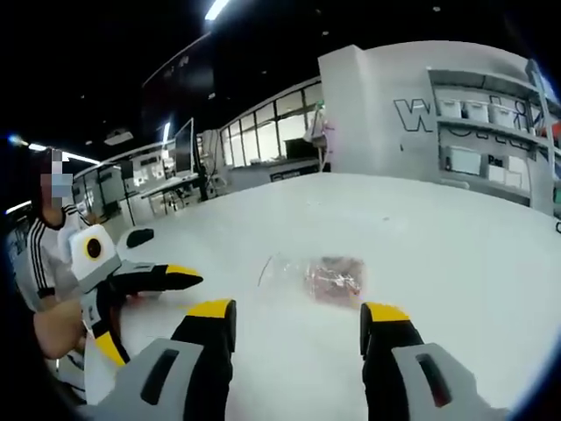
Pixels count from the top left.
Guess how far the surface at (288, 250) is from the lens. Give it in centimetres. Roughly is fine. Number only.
31

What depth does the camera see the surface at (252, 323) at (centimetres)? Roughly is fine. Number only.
17

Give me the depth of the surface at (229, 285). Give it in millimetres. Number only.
234

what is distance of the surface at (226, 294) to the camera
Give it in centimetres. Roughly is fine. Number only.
22

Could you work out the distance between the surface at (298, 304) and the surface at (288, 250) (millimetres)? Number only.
125

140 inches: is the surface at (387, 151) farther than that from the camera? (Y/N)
N

